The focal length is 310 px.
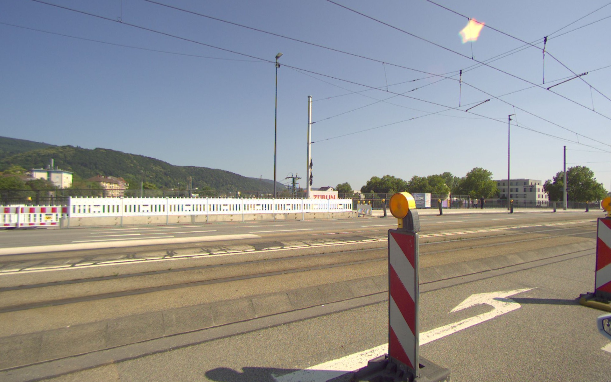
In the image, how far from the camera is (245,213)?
64.4 ft

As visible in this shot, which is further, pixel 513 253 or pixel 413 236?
pixel 413 236

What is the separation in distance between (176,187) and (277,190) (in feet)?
29.7

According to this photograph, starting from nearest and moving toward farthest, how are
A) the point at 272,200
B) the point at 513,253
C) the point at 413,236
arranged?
the point at 513,253
the point at 413,236
the point at 272,200

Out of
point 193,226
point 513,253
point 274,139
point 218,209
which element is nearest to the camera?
point 513,253

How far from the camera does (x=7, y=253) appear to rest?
6.53 meters

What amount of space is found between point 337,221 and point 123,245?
12131mm

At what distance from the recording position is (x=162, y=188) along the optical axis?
24.9 m

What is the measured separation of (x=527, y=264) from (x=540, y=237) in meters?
3.79

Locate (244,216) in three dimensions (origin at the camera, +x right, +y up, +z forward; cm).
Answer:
(-395, -141, 1962)

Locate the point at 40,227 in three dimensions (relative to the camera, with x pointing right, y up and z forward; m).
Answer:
(-12.30, -1.51, 14.44)

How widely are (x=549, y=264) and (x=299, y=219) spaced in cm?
1382

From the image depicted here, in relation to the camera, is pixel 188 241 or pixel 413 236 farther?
pixel 413 236

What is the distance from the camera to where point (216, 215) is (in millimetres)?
18670

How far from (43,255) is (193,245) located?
2.91 metres

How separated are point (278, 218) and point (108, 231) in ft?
33.3

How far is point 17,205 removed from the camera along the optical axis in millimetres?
14342

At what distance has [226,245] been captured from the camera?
772 centimetres

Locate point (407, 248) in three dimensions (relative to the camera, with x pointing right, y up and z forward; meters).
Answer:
(2.38, -1.25, 7.48)

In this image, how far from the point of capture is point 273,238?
9023mm

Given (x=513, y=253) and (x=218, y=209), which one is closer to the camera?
(x=513, y=253)

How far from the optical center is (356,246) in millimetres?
7690

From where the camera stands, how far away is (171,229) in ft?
43.6
